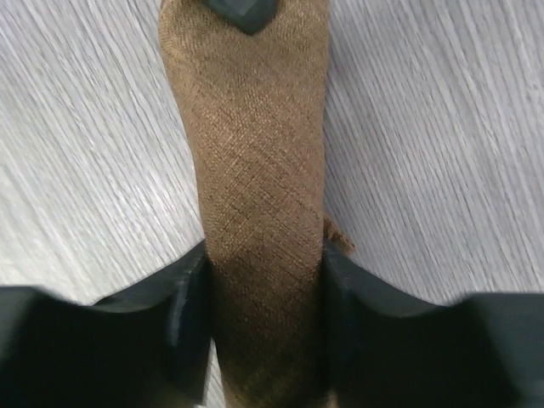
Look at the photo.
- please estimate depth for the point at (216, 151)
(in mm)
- That's 109 mm.
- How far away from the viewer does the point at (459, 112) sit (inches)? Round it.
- Roughly 6 in from the viewpoint.
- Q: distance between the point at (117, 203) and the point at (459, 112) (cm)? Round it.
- ~16 cm
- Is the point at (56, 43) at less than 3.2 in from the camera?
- no
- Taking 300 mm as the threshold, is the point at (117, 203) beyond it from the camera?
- no
